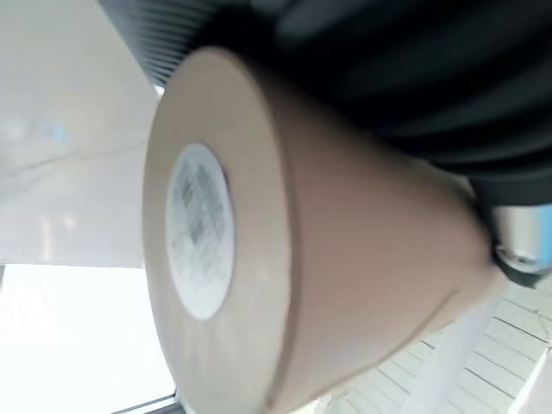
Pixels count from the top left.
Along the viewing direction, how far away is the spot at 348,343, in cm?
The range from the camera to the spot at 348,343 is 6.1 centimeters.
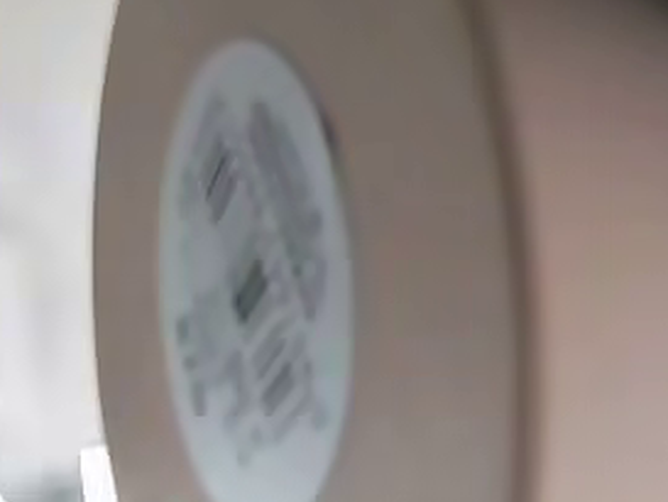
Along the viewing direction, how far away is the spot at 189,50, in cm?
The range from the camera to the spot at 189,50 is 8.5 centimeters.
